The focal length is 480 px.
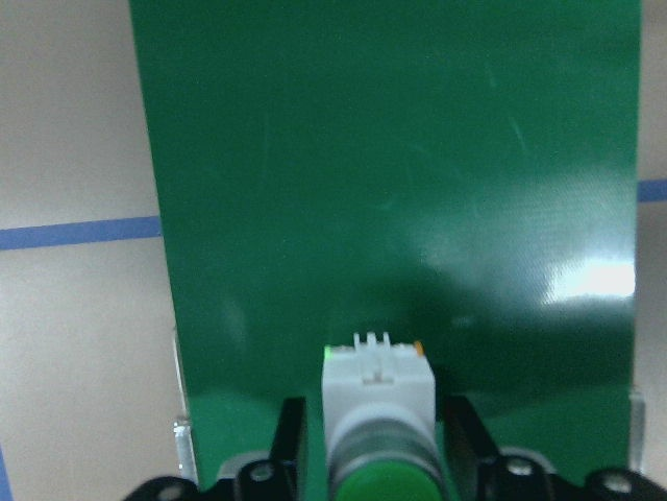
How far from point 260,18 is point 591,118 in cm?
10.2

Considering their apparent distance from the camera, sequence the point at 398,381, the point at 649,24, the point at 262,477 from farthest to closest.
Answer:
the point at 649,24
the point at 398,381
the point at 262,477

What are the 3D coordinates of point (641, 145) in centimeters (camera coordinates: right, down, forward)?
(13.7, -4.6, 21.7)

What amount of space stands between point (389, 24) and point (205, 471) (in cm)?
13.0

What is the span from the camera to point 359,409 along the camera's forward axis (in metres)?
0.138

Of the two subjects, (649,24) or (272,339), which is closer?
(272,339)

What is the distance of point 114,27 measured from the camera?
0.213 m

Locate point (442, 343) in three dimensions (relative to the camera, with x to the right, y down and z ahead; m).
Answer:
(0.033, 0.031, 0.157)

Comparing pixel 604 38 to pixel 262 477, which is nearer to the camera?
pixel 262 477

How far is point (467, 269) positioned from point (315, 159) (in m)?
0.059

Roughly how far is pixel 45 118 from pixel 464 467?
22.5cm

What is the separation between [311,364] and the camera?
0.521 ft

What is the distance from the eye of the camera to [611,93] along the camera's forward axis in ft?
0.462

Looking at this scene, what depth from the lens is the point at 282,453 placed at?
4.89 inches

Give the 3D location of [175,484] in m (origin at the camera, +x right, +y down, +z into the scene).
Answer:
(-0.037, 0.054, 0.110)

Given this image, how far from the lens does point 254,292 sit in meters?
0.155

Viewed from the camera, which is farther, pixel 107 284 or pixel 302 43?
pixel 107 284

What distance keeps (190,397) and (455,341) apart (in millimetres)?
90

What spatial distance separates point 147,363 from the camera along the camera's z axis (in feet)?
0.786

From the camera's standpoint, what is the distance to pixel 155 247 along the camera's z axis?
0.752ft

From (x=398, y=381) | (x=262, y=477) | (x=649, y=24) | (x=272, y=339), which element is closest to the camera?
(x=262, y=477)

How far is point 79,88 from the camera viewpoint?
0.714ft

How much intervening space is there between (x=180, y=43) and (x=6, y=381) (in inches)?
8.00
